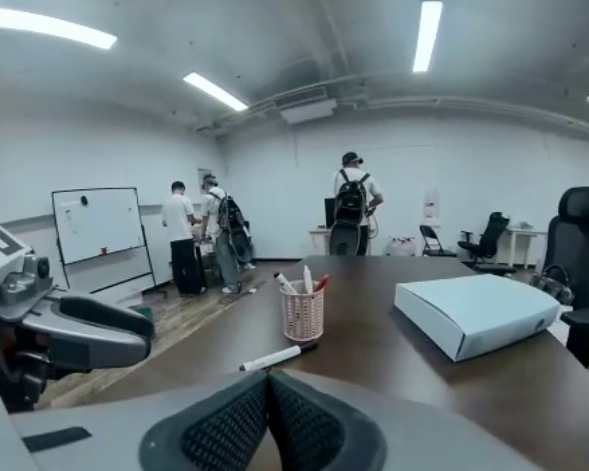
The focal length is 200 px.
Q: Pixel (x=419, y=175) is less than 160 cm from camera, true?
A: no
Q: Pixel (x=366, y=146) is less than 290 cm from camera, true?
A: no
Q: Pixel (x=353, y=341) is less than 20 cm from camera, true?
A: no
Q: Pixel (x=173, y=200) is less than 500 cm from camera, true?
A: yes
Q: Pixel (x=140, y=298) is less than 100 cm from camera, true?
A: no
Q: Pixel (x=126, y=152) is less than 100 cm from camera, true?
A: no
